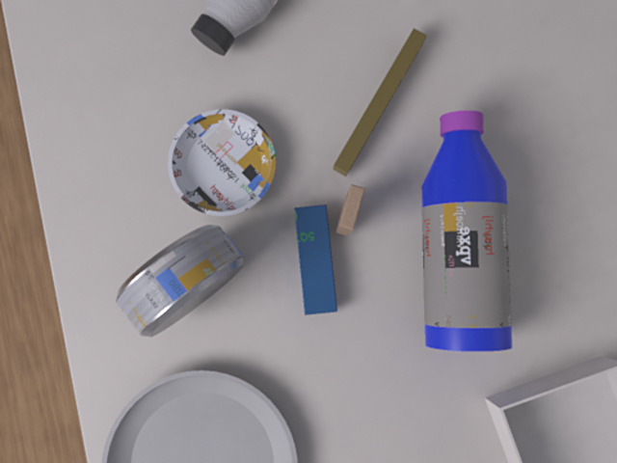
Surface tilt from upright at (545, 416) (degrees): 90
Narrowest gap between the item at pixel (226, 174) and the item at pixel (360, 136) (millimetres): 43
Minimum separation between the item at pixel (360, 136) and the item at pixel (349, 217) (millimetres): 15
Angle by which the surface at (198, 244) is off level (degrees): 40
